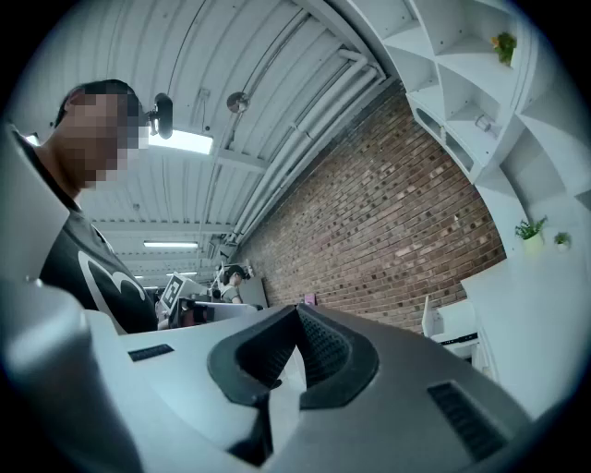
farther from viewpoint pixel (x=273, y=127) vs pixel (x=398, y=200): pixel (x=273, y=127)
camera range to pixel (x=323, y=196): 1.60 m
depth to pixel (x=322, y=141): 1.50 m
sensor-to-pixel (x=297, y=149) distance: 1.51 m
